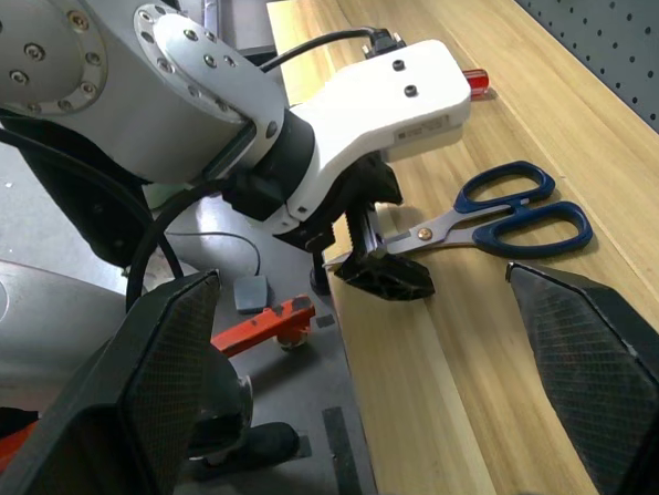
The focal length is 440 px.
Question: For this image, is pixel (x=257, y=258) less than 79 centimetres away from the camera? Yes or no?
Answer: No.

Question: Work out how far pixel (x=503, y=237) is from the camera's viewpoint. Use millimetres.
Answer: ~294 millimetres.

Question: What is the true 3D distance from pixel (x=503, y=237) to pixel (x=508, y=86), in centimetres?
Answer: ~17.4 centimetres.

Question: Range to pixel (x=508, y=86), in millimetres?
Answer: ~392 millimetres.

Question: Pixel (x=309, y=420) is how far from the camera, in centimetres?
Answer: ~90.0 centimetres.

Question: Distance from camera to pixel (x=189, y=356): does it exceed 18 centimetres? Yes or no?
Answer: No.

